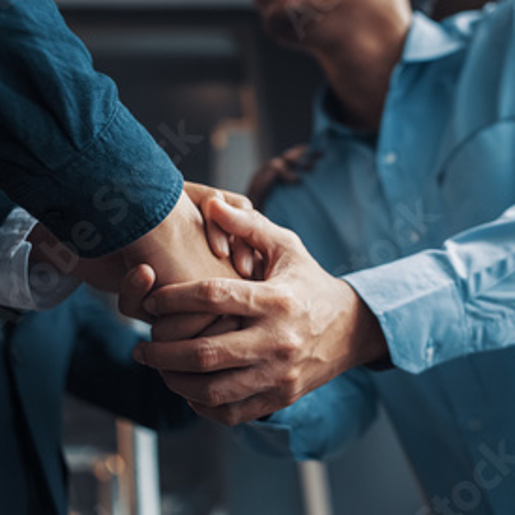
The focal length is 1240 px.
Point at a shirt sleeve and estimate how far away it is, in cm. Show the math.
Pixel: (317, 420)
Opposite edges: (251, 448), (375, 396)
Apparent size = √((375 - 251)² + (448 - 396)²) = 134 px
Actual size ≈ 10.7 cm
Depth = focal length × actual size / apparent size = 1240 × 10.7 / 134 = 99.0 cm
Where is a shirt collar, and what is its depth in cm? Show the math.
Pixel: (412, 53)
Opposite edges: (315, 128), (450, 30)
Apparent size = √((450 - 315)² + (128 - 30)²) = 167 px
Actual size ≈ 14.5 cm
Depth = focal length × actual size / apparent size = 1240 × 14.5 / 167 = 107.7 cm
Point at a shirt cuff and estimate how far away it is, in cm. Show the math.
Pixel: (414, 309)
Opposite edges: (386, 264), (448, 358)
Apparent size = √((448 - 386)² + (358 - 264)²) = 113 px
Actual size ≈ 7.3 cm
Depth = focal length × actual size / apparent size = 1240 × 7.3 / 113 = 80.1 cm
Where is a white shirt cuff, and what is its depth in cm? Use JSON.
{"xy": [14, 270], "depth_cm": 79.0}
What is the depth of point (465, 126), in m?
0.997
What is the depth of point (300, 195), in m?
1.116
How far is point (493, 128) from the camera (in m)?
0.973
